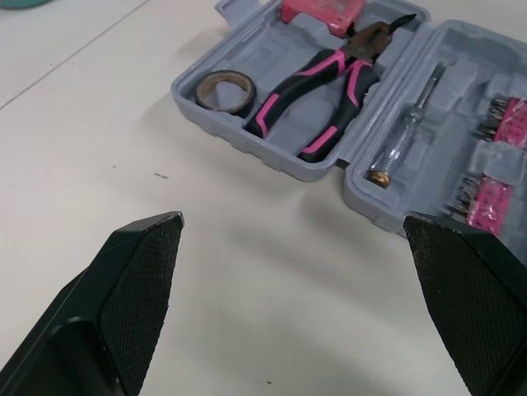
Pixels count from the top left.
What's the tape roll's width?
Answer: about 4.2 cm
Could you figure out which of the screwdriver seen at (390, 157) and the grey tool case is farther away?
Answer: the grey tool case
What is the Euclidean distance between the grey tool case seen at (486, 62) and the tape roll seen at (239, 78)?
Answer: about 19.3 cm
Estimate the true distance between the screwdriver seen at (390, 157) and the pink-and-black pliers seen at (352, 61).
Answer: about 8.9 cm
